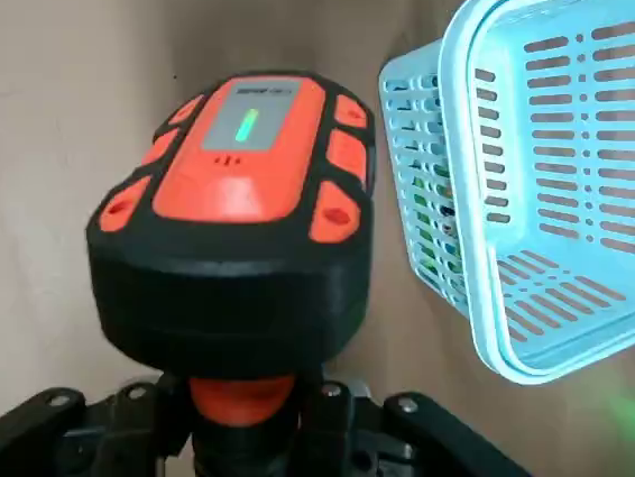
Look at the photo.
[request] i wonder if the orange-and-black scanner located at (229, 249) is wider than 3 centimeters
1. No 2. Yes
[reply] 2.
